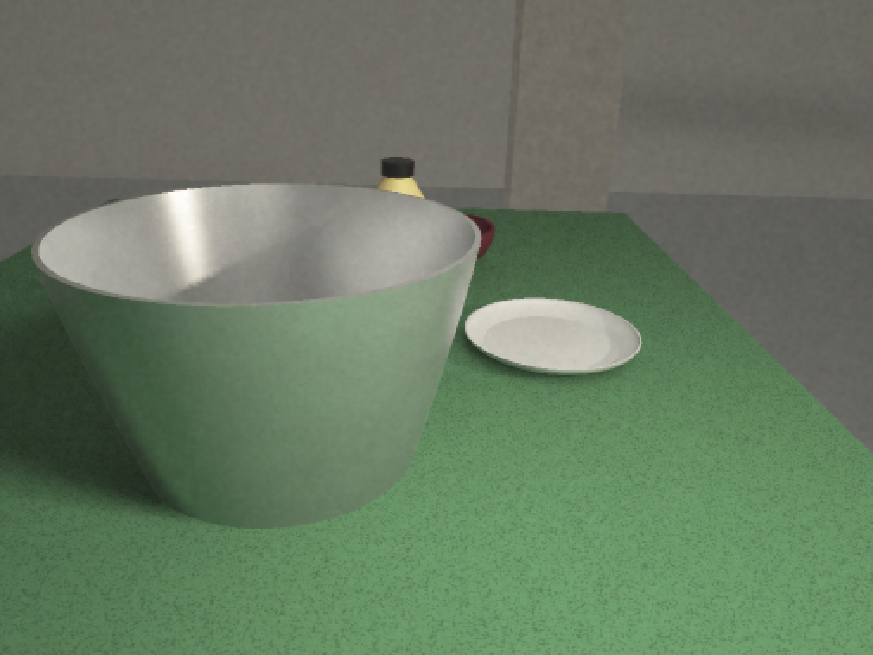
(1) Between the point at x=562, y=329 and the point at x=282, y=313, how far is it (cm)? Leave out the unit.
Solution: 37.8
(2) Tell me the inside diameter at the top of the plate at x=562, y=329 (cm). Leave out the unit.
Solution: 14.6
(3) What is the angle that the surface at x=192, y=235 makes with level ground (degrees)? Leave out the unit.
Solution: 78
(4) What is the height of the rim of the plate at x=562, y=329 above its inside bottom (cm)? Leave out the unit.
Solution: 1.2
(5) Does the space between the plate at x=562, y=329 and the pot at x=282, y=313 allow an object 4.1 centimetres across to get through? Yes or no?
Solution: yes
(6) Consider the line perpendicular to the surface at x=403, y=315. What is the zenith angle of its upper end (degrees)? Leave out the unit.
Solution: 80
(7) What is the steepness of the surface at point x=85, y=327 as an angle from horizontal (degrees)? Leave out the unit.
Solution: 78
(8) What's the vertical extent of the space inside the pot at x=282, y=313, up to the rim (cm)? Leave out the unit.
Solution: 14.2
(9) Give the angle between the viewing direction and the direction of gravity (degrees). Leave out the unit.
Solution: 66
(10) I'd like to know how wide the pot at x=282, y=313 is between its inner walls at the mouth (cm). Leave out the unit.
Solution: 23.3
